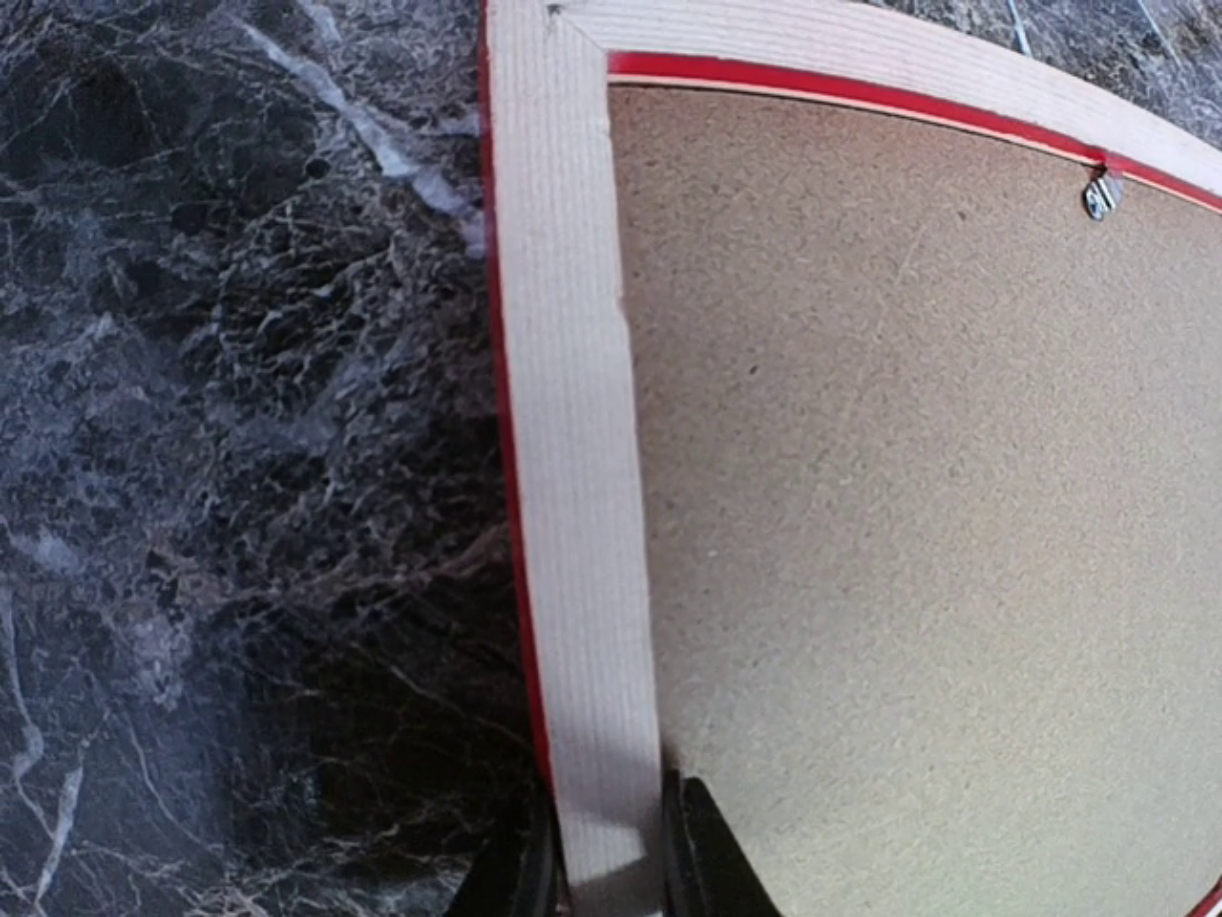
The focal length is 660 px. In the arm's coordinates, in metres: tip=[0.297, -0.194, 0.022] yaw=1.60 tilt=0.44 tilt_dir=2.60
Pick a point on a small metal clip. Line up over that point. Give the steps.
Small metal clip: at (1104, 191)
Going straight down, the gripper lands at: (609, 808)
Gap right in the image ≈ 0.130 m
Gap up in the image ≈ 0.117 m
Image right, in the arm's axes = (cos(yaw), sin(yaw)) = (cos(1.60), sin(1.60)) = (-0.029, 1.000)
Image up, in the arm's axes = (-sin(yaw), cos(yaw)) = (-1.000, -0.029)
Move = gap right × image right + gap up × image up = 0.130 × (-0.029, 1.000) + 0.117 × (-1.000, -0.029) = (-0.121, 0.127) m
Target = tip + move = (0.297, -0.194) + (-0.121, 0.127) = (0.176, -0.067) m
Length of the move = √((-0.121)² + 0.127²) = 0.175 m
Lined up before the move (within 0.02 m)? 0.175 ≥ 0.02, so no
